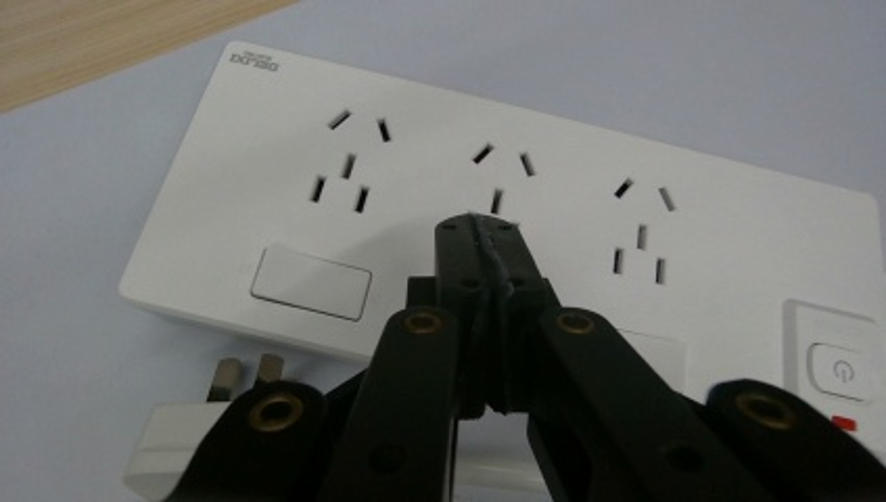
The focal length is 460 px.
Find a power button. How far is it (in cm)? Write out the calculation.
Position in the image: (845, 373)
Edge pixels: (837, 393), (848, 350)
Apparent size = √((848 − 837)² + (393 − 350)²) = 44 px
Physical size ≈ 1.3 cm
Depth = focal length × physical size ÷ apparent size = 460 × 1.3 ÷ 44 = 13.6 cm
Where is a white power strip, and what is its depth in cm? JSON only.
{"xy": [717, 252], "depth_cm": 13.4}
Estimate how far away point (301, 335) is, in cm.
11.7
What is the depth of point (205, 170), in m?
0.128
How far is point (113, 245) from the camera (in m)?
0.144
